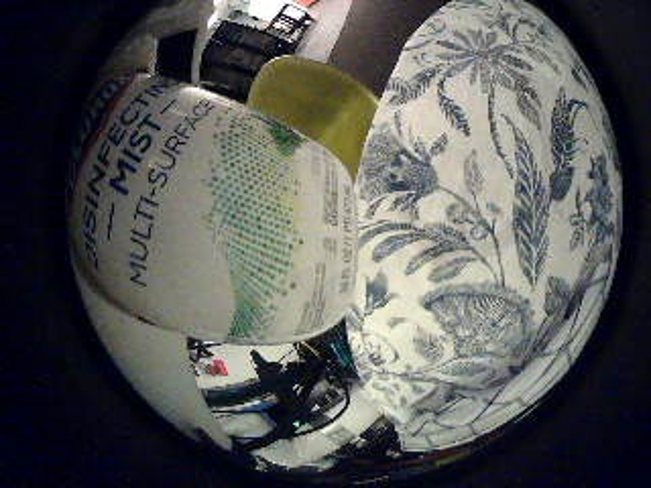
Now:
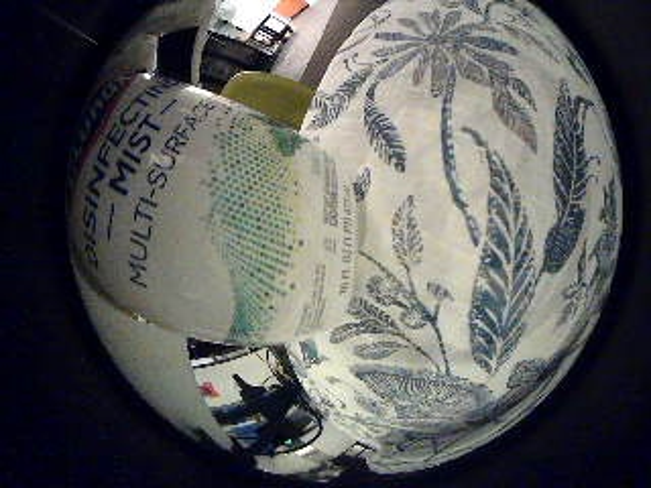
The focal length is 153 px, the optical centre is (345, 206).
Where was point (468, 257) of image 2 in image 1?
[509, 185]
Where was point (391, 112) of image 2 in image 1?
[458, 99]
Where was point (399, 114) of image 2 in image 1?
[463, 101]
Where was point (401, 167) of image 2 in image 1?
[467, 133]
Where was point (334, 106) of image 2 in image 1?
[412, 90]
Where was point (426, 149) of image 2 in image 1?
[480, 124]
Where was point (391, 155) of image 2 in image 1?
[460, 126]
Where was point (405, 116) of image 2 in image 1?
[467, 103]
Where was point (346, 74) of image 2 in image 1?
[417, 67]
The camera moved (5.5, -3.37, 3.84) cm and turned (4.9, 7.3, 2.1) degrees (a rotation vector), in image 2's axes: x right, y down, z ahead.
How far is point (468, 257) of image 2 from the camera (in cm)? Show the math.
Same point in image 1: (509, 185)
Lens distortion: too large to triangulate
Estimated depth ≈ 5.2 cm
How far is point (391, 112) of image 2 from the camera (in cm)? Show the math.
Same point in image 1: (458, 99)
Lens distortion: too large to triangulate
Estimated depth ≈ 7.7 cm
